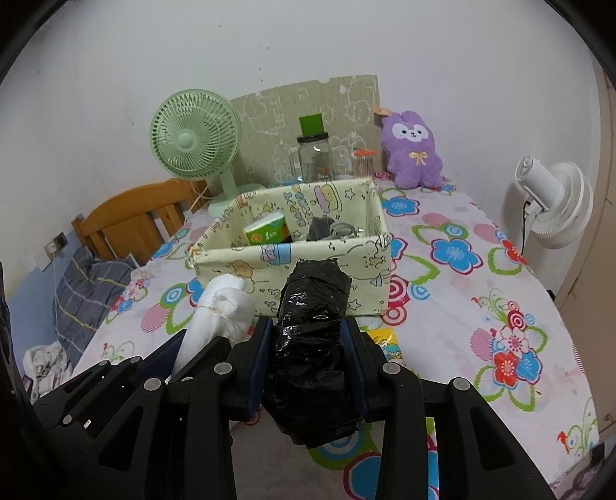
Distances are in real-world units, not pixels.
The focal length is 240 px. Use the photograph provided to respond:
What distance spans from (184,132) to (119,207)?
63.3 cm

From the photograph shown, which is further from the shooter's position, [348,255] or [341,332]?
[348,255]

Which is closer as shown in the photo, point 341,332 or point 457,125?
point 341,332

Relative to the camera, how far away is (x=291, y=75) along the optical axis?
473 millimetres

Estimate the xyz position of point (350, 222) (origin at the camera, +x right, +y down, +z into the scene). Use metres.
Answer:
(0.061, -0.058, 0.325)

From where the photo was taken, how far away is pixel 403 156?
459 millimetres

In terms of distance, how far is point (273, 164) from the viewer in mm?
639

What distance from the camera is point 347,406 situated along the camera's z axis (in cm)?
8.3

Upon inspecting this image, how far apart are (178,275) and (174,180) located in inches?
17.55

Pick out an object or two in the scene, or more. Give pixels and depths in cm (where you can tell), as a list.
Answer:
- white fan (554, 204)
- purple plush (414, 148): 44.7 cm
- box (238, 265): 21.3 cm
- green tissue pack (267, 230): 28.3 cm
- yellow packet (383, 340)
- pouch (223, 311): 13.7 cm

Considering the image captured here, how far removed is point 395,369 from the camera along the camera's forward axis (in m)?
0.073

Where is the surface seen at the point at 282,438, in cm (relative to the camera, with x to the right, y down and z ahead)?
(-1.9, 14.2, 15.4)

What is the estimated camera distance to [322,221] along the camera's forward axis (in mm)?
292

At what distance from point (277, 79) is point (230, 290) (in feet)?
1.980

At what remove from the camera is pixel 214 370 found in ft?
0.239

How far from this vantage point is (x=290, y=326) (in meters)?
0.111

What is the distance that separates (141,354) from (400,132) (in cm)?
65.0
